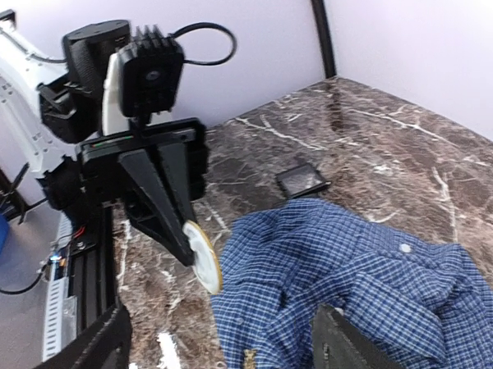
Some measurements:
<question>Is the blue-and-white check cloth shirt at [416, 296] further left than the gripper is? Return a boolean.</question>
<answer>false</answer>
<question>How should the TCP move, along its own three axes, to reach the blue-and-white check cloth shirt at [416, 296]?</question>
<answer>right by 16.3 cm, down by 8.2 cm, forward by 6.1 cm</answer>
